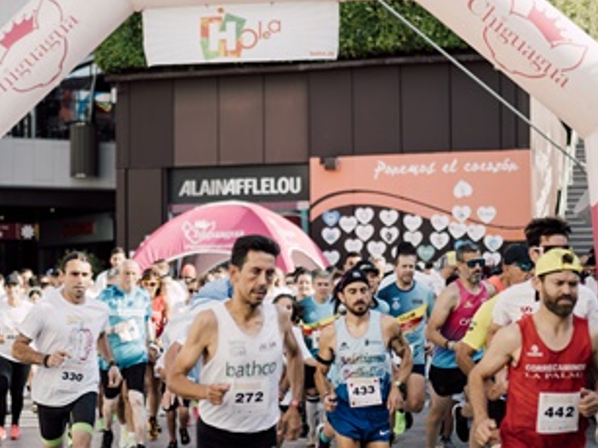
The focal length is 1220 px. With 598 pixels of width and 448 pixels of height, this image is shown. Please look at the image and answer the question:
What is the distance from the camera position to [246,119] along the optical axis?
2390 cm

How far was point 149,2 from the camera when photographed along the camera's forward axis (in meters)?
13.9

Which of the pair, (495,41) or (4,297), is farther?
(4,297)

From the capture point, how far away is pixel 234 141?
942 inches

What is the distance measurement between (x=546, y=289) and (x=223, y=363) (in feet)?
5.07

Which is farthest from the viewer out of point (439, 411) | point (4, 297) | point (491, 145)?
point (491, 145)

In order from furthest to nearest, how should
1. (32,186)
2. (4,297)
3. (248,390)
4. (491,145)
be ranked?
1. (32,186)
2. (491,145)
3. (4,297)
4. (248,390)

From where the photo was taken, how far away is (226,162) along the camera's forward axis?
78.6ft

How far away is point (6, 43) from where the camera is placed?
44.2 feet

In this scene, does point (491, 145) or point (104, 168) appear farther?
point (104, 168)

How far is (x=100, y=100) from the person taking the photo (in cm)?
2890

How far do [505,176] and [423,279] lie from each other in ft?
26.3

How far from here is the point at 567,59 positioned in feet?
41.2

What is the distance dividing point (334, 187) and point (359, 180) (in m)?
0.51

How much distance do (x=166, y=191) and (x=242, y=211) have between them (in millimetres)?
6831

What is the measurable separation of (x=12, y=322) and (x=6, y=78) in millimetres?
2827

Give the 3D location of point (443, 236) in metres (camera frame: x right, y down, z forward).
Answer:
(2.66, 0.24, 22.70)

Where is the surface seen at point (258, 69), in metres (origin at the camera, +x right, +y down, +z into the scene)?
(-0.79, -2.98, 23.69)

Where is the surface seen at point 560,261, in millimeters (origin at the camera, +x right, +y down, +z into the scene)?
(1182, 173, 5567)

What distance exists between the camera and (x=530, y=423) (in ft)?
18.2

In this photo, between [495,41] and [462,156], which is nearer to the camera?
[495,41]

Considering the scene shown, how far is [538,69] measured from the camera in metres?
12.7

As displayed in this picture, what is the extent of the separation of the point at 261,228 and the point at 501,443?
39.5ft
